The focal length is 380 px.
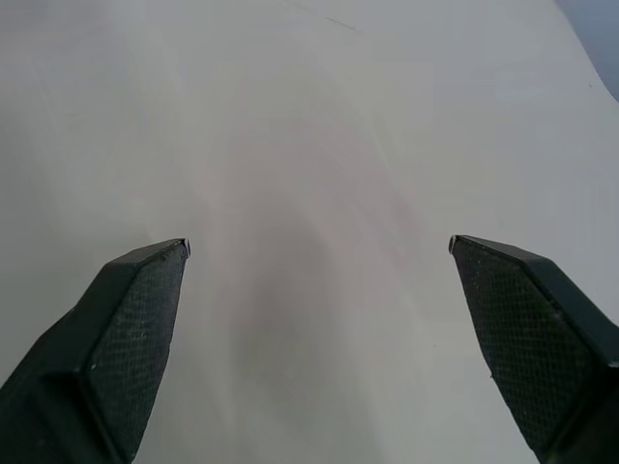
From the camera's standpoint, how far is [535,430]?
6.7 centimetres

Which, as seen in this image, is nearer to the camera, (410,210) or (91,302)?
(91,302)

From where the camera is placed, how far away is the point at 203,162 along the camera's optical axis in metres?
0.14

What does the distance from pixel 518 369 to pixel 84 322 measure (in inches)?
3.04

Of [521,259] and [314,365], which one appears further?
[314,365]

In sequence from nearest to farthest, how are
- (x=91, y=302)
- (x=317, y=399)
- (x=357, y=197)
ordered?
(x=91, y=302) < (x=317, y=399) < (x=357, y=197)

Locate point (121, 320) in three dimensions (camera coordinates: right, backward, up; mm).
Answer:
(-31, -64, -15)

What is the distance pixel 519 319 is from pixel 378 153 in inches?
4.90

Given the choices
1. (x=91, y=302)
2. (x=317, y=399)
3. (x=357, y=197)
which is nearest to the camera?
(x=91, y=302)

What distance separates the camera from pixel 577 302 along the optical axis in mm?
63

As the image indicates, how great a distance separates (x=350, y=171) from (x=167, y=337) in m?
0.11

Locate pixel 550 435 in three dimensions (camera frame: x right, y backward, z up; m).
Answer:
(0.042, -0.064, -0.035)

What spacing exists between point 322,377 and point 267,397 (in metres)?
0.02

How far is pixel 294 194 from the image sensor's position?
0.496ft

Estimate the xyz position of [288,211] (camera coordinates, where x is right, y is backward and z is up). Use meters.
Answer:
(-0.006, -0.146, 0.008)

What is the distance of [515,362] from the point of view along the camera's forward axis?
0.07 metres

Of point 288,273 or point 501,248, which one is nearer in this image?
point 501,248

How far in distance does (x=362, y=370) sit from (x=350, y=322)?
16 millimetres

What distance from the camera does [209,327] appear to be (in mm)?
112

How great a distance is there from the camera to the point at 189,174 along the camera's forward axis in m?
0.14

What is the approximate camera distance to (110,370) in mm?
60

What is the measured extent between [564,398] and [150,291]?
7.6cm

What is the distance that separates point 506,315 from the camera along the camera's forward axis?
75 millimetres
